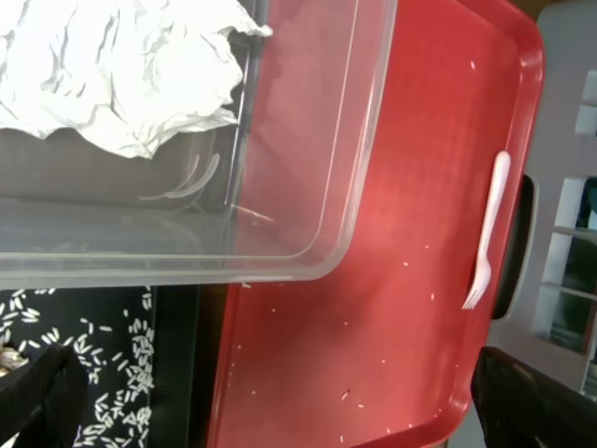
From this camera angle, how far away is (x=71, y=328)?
20.8 centimetres

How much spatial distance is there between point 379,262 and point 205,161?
0.555 ft

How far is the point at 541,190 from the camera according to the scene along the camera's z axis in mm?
395

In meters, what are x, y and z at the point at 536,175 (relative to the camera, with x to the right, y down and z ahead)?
(0.229, -0.047, 0.398)

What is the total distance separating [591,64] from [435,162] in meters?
0.172

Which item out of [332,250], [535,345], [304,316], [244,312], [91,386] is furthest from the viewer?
[535,345]

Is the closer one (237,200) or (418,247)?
(237,200)

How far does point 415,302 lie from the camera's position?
0.365m

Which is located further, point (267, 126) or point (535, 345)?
point (535, 345)

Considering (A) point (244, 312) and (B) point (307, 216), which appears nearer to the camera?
(B) point (307, 216)

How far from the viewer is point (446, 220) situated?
370mm

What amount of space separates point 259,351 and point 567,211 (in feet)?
1.009

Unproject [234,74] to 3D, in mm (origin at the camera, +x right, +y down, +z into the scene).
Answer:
(-34, -80, 215)

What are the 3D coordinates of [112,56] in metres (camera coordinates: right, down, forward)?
(-0.087, -0.078, 0.183)

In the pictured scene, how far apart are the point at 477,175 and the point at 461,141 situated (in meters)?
0.042

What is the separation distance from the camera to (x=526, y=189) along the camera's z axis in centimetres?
40.5

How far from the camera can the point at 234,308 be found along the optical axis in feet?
0.854

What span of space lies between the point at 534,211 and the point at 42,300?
411 millimetres

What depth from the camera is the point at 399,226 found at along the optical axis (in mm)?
335

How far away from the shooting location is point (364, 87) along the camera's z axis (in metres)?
0.162

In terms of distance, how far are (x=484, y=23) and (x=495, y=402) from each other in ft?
1.180

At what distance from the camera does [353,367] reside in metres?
0.334

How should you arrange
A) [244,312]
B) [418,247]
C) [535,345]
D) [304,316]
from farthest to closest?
[535,345], [418,247], [304,316], [244,312]
